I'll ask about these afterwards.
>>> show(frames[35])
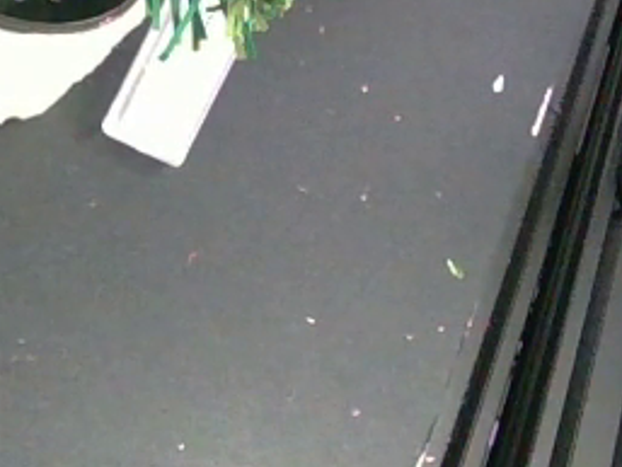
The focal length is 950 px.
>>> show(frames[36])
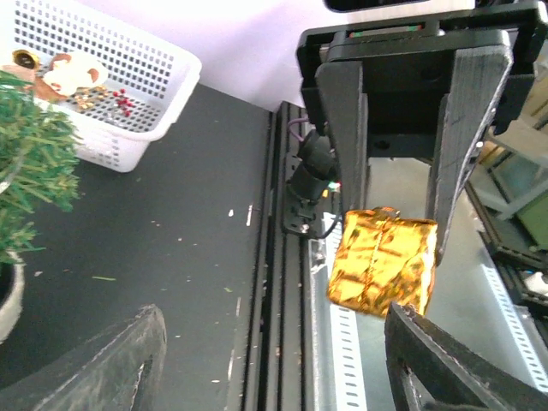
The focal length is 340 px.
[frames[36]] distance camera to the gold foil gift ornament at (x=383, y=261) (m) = 0.112
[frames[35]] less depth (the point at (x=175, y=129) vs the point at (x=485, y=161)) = point at (x=175, y=129)
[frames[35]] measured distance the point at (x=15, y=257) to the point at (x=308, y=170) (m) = 0.140
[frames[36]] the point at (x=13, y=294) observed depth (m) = 0.275
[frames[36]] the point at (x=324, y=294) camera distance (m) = 0.488
